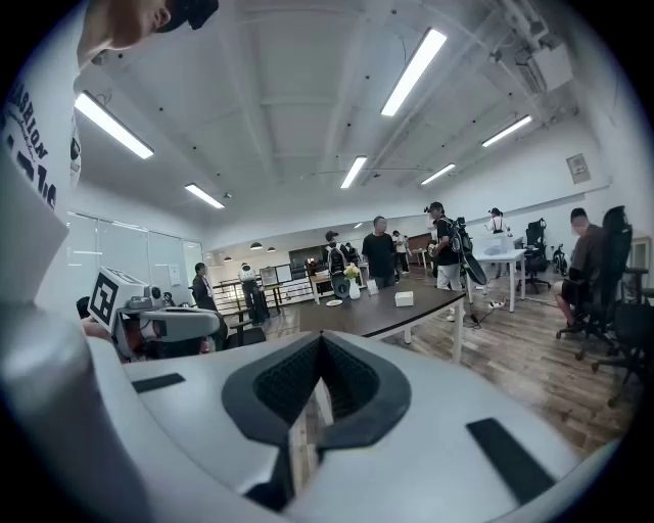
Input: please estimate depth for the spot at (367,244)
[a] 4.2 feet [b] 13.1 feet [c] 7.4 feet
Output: c
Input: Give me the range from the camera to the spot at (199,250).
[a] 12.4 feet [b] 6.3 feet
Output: a
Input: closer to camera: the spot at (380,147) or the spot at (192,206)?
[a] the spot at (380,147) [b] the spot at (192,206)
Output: a
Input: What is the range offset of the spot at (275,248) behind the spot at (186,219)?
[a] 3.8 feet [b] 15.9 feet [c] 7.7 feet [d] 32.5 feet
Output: c
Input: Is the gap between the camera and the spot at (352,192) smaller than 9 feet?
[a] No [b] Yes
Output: a
